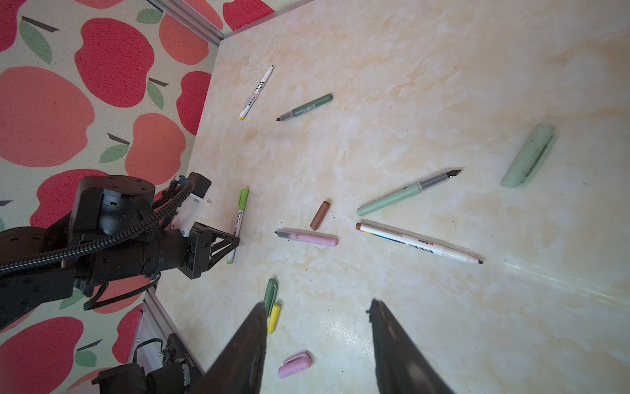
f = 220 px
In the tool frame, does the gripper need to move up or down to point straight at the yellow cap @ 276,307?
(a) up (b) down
(b) down
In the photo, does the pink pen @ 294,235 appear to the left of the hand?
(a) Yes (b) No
(a) Yes
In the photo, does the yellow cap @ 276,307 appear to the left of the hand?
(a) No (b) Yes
(b) Yes
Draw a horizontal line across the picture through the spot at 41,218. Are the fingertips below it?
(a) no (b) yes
(b) yes
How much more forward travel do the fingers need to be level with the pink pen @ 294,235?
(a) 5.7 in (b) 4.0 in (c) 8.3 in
(c) 8.3 in
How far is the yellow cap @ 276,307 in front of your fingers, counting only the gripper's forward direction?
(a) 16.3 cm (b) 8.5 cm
(a) 16.3 cm
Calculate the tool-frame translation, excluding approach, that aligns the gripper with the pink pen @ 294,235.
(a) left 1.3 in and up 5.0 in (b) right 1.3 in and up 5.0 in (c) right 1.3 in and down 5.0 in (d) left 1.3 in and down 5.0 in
(d) left 1.3 in and down 5.0 in
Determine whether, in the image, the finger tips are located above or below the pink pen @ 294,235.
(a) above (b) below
(b) below
